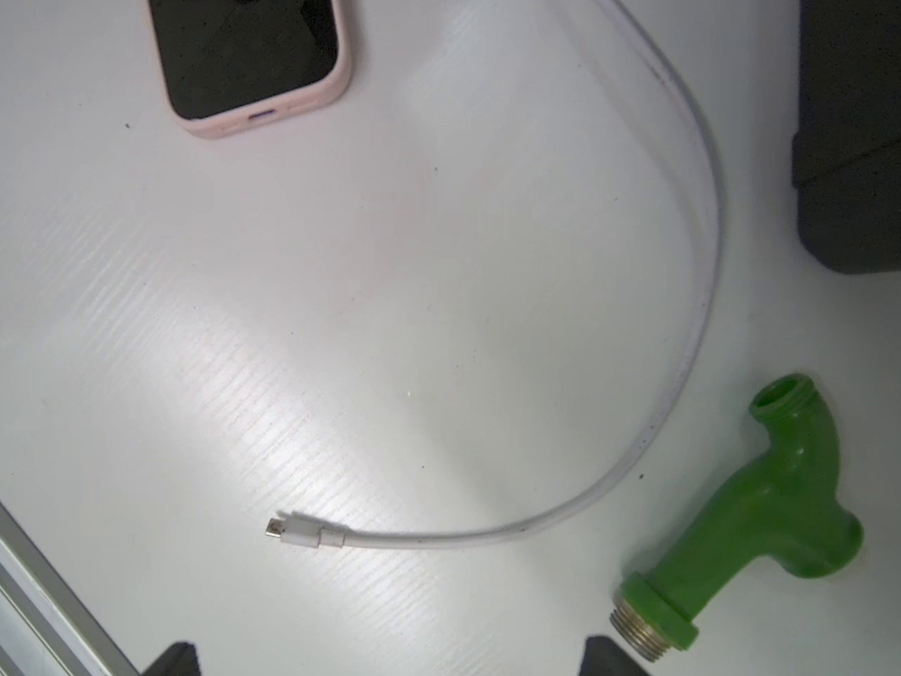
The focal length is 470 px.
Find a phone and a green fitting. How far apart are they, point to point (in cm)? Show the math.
Phone: pixel (255, 49), depth ≈ 18.0 cm
Green fitting: pixel (776, 515), depth ≈ 15.9 cm
Offset across the image ≈ 24.4 cm
Depth offset = 18.0 - 15.9 = 2.1 cm
Distance = √(offset across the image² + depth offset²) = √(24.4² + 2.1²) = 24.5 cm
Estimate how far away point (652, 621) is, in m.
0.165
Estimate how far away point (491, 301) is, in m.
0.183
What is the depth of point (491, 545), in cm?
19.3
